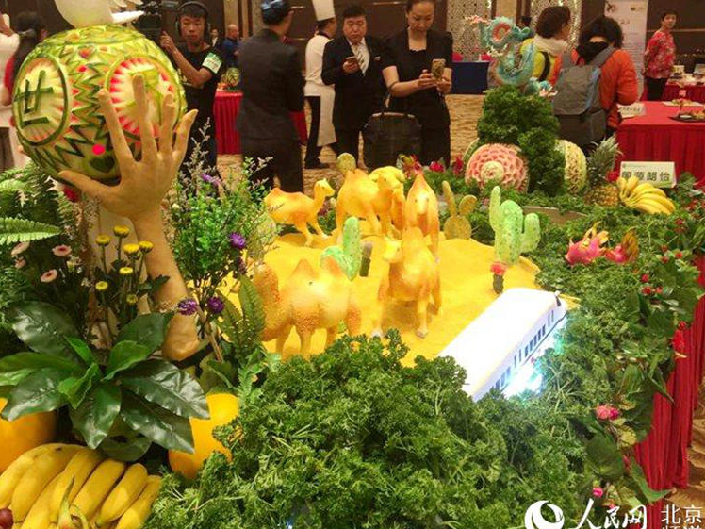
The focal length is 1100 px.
**Find out if the carved watermelon at column 74, row 96 is farther than 0.94 m from the camera
[1] No
[2] Yes**
[2] Yes

**How far back from the lens is the white model train at column 507, row 341?
[1] 1.0 m
[2] 1.9 m**
[2] 1.9 m

**What's the z-distance of point column 35, row 461 from the camera?
[1] 0.3 m
[2] 1.0 m
[3] 0.6 m
[4] 1.7 m**
[4] 1.7 m

**dist the carved watermelon at column 74, row 96 to the white model train at column 507, row 341?
[1] 0.8 m
[2] 0.5 m**
[1] 0.8 m

**How far away does point column 656, row 285 sit from the point where this was shot?
[1] 5.0 m
[2] 2.4 m
[3] 1.1 m
[4] 0.5 m**
[2] 2.4 m

